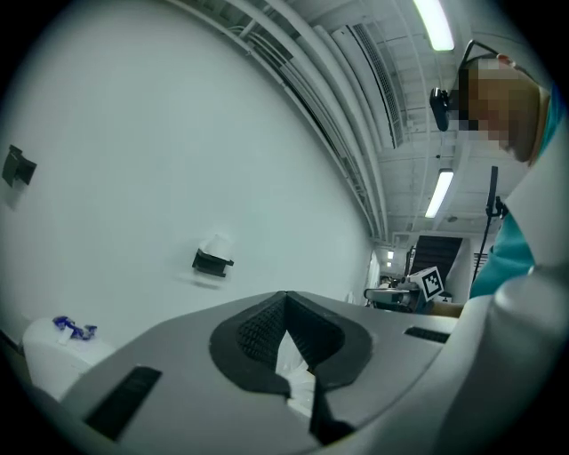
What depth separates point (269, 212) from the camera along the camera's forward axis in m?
0.883

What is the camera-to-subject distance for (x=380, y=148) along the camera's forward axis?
3.952ft

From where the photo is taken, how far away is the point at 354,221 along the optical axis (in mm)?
2364

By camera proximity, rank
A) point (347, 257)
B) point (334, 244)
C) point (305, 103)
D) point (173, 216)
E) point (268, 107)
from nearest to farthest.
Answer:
point (173, 216)
point (268, 107)
point (305, 103)
point (334, 244)
point (347, 257)

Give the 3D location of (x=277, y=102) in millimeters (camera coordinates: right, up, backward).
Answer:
(-62, 1042, -888)

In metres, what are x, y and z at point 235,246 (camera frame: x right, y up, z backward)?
(-0.276, -0.111, -0.708)

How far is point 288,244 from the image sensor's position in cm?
102.7

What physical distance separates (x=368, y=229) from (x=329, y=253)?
256.5 centimetres

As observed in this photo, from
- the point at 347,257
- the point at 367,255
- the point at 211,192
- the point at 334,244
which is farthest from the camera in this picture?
the point at 367,255

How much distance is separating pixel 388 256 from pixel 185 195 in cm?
695.6

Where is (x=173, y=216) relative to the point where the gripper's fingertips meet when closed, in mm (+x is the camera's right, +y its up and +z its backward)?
(-490, 97, -373)

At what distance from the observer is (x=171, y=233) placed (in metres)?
0.476

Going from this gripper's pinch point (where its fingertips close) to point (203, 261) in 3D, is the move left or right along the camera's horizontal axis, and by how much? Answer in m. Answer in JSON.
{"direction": "left", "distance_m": 0.388}

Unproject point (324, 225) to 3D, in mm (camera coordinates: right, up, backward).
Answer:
(445, 13, -1467)

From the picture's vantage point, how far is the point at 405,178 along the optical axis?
1.622m

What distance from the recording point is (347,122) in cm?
101.1

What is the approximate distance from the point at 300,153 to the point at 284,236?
0.765m

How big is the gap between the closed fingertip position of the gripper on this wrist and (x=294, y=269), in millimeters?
1037

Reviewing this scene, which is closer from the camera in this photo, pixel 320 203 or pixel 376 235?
pixel 320 203

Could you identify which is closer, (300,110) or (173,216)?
(173,216)

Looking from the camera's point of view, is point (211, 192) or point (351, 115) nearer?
point (211, 192)

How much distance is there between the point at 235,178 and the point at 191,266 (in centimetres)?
50.5

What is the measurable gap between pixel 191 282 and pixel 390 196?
3.070m

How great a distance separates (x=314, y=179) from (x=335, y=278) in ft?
4.565

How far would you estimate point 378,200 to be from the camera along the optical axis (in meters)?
2.129

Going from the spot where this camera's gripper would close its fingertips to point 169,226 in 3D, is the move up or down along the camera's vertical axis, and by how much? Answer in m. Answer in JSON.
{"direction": "up", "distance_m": 0.055}

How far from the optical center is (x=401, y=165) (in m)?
1.477
